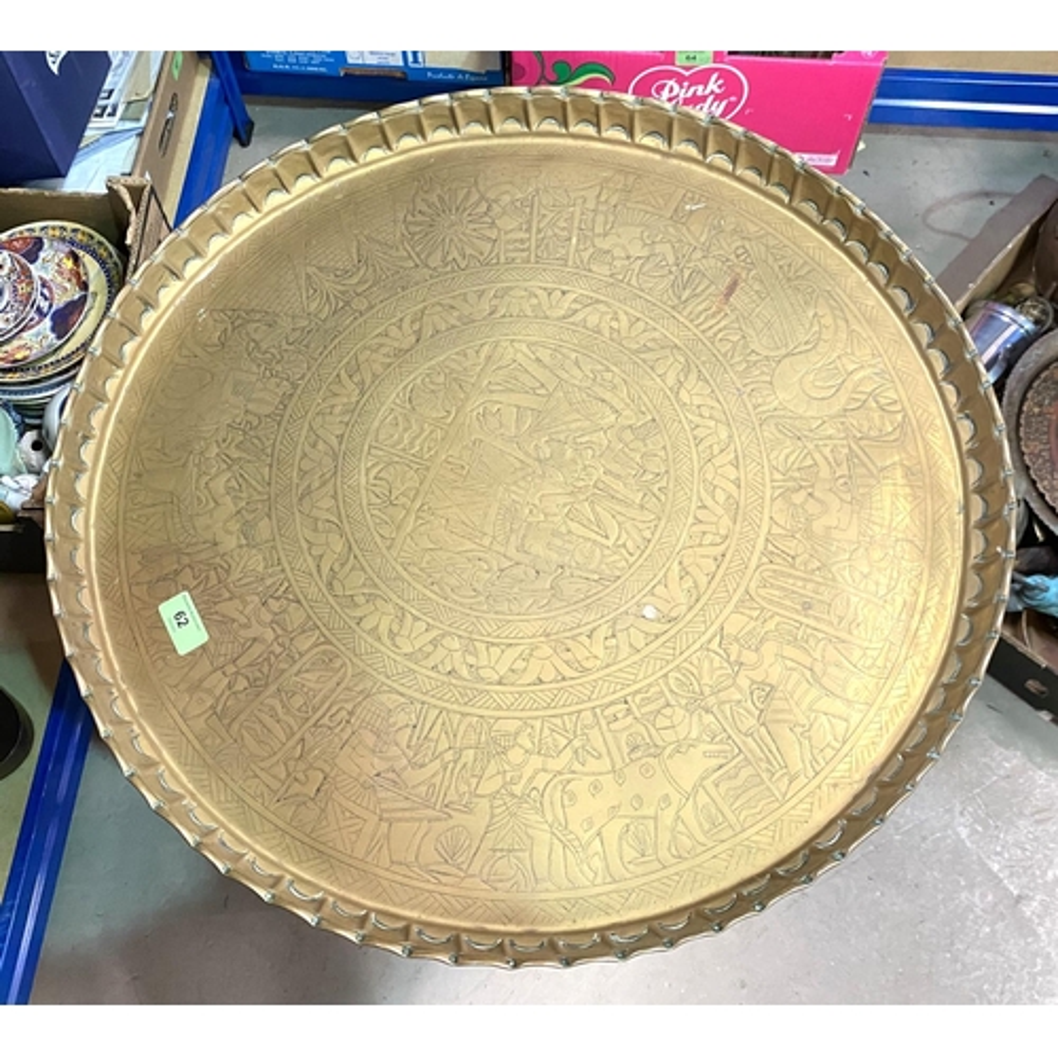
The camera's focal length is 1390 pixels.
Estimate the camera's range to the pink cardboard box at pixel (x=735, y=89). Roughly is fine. Around 1.5 m
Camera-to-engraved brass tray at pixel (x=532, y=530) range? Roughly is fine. Around 1.0 m
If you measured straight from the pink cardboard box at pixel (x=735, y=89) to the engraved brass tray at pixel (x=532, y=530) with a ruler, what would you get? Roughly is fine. Around 0.7 m
